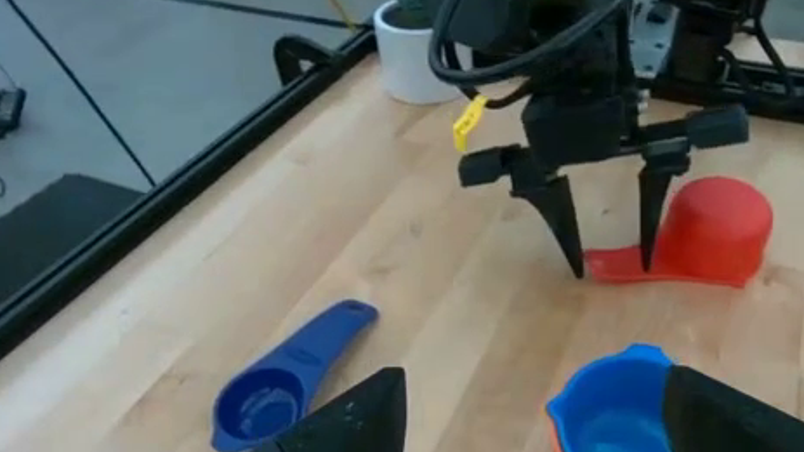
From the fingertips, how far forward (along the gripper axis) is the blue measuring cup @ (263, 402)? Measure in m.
About 0.201 metres along the axis.

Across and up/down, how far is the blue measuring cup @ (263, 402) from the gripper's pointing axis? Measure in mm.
It's 145 millimetres left and 117 millimetres down in the gripper's frame.

